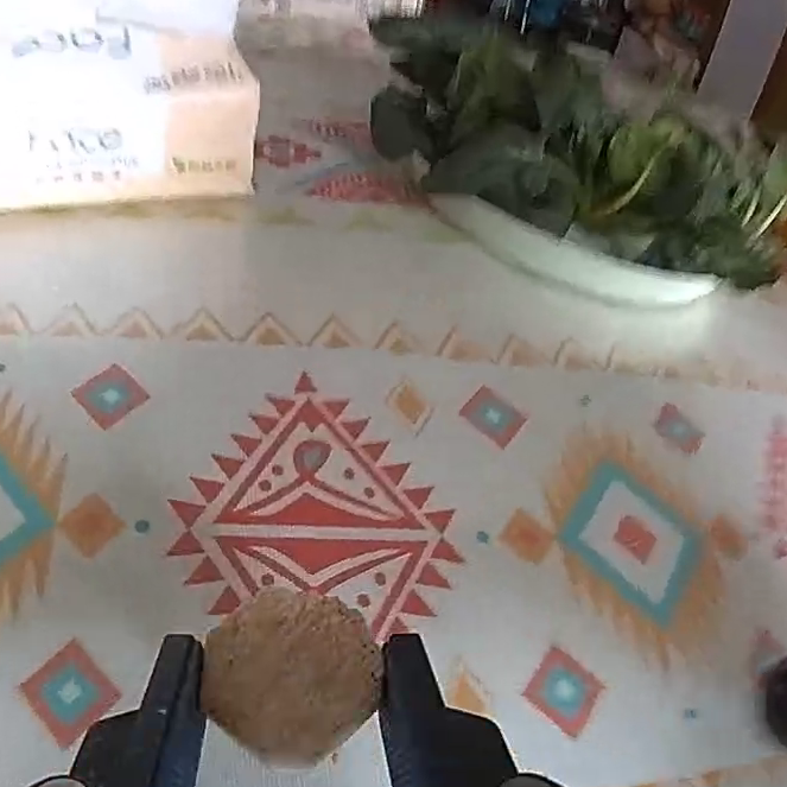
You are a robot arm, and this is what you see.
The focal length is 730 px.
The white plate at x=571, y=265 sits 25.5 cm from the camera.
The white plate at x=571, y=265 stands 2.0 cm high.
